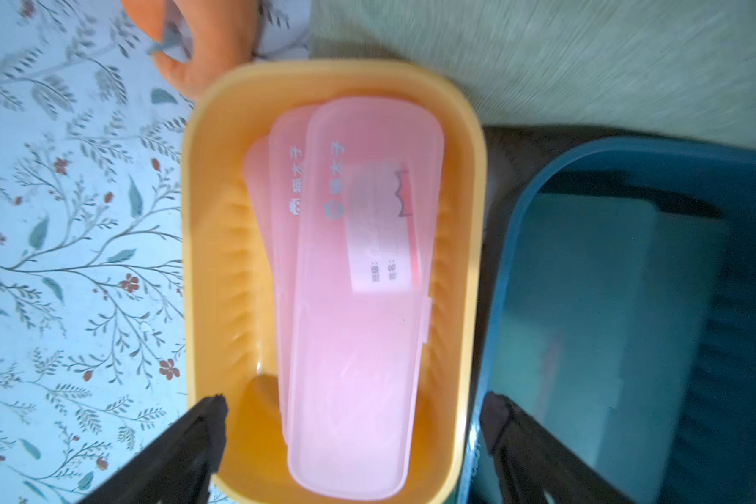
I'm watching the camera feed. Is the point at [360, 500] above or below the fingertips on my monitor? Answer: Below.
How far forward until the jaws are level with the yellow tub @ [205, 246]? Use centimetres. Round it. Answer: 10 centimetres.
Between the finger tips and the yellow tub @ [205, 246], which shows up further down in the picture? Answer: The finger tips.
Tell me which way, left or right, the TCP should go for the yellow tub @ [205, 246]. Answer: Left.
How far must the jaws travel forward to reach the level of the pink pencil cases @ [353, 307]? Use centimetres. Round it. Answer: 6 centimetres.
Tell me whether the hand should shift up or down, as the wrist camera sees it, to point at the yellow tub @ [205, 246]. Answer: Up.
